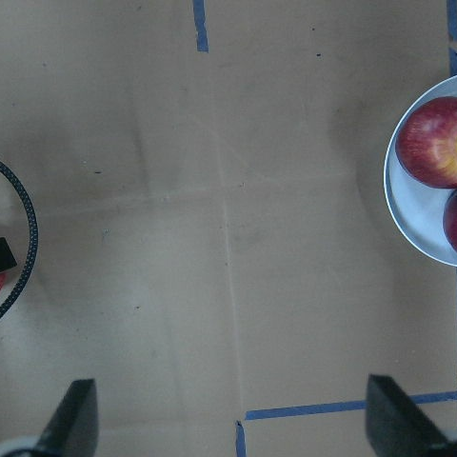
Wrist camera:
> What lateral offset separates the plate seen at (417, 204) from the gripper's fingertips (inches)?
7.9 inches to the right, roughly.
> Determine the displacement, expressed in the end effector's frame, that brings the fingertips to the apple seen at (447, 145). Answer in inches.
Go 7.5 inches to the right, 4.2 inches up and 8.3 inches forward.
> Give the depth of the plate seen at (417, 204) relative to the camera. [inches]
Approximately 16.9 inches.
